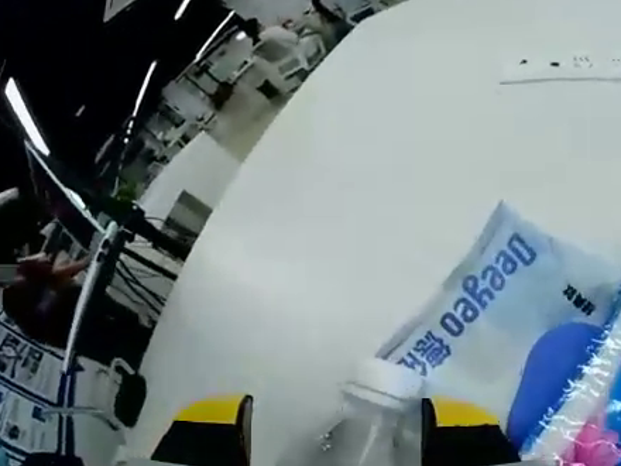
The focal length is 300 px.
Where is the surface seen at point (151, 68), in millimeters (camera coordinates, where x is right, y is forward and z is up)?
(-2975, 4355, 3136)

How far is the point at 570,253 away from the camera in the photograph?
0.098 metres

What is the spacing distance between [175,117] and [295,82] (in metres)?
3.192

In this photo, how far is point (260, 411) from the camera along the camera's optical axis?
0.192 meters

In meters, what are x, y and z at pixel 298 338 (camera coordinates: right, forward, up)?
(-0.009, 0.209, -0.077)

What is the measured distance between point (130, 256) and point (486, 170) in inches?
61.01

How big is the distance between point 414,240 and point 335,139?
20.8 cm

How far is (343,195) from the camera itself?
27.1 cm

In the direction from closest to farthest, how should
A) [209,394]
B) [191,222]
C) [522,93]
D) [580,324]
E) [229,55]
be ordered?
[580,324], [522,93], [209,394], [191,222], [229,55]

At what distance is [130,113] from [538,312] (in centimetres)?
608.2

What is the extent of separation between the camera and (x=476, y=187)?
174 millimetres

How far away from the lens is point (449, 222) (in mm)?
175

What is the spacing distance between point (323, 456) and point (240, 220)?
324mm

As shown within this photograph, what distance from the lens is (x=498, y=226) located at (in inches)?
4.66

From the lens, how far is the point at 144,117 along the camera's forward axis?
469.8 cm

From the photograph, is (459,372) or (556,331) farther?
(459,372)

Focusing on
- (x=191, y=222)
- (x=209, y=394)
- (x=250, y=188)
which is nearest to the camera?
(x=209, y=394)

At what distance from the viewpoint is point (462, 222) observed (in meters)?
0.167

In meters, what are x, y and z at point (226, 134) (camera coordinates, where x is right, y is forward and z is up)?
(-1.448, 4.795, 1.705)

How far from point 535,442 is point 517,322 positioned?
2.16 inches

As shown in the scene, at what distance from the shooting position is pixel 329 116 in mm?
407

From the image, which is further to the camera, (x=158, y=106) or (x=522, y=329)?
(x=158, y=106)

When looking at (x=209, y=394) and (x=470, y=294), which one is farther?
(x=209, y=394)
